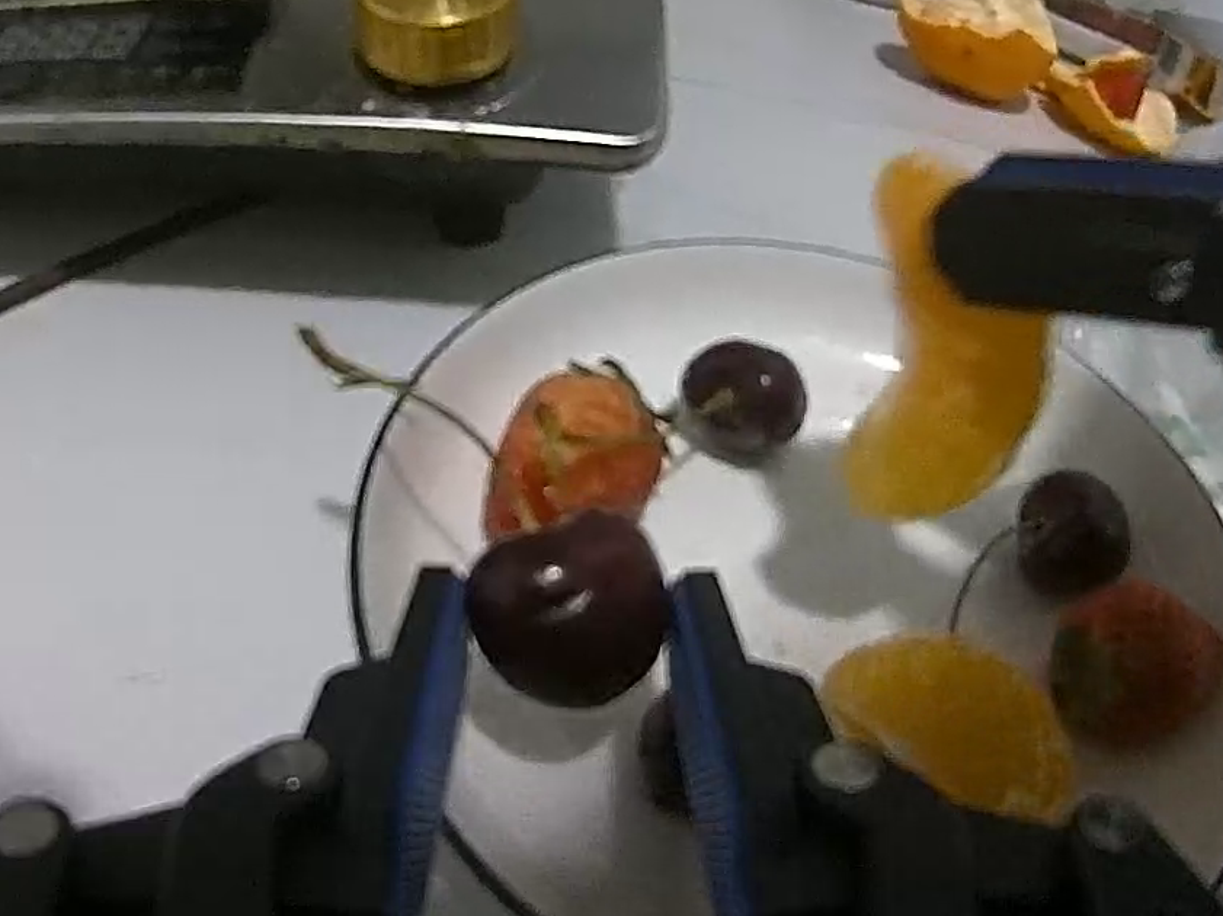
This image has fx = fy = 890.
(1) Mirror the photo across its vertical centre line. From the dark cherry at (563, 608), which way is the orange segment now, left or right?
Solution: left
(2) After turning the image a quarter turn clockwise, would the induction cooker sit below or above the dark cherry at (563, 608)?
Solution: above
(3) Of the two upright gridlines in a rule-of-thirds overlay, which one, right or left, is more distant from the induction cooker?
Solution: right
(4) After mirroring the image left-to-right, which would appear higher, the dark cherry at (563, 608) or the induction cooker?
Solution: the induction cooker
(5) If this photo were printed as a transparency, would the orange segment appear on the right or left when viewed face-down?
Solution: left
